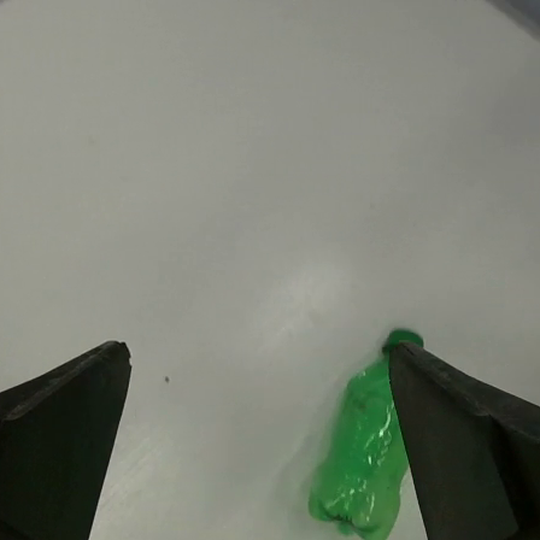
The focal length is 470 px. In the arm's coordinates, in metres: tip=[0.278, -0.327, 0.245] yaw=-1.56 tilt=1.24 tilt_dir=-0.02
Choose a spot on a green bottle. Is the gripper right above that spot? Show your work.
Green bottle: pixel (358, 481)
Where the gripper would land: (247, 418)
Offset right in the image ≈ 0.072 m
Offset up in the image ≈ -0.045 m
Image right, in the arm's axes = (cos(yaw), sin(yaw)) = (cos(-1.56), sin(-1.56)) = (0.011, -1.000)
Image up, in the arm's axes = (-sin(yaw), cos(yaw)) = (1.000, 0.011)
Move = offset right × image right + offset up × image up = 0.072 × (0.011, -1.000) + (-0.045) × (1.000, 0.011) = (-0.044, -0.072) m
Goal = tip + move = (0.278, -0.327) + (-0.044, -0.072) = (0.234, -0.399) m
Distance to move = √((-0.044)² + (-0.072)²) = 0.084 m
Lined up (within 0.02 m)? 0.084 ≥ 0.02, so no
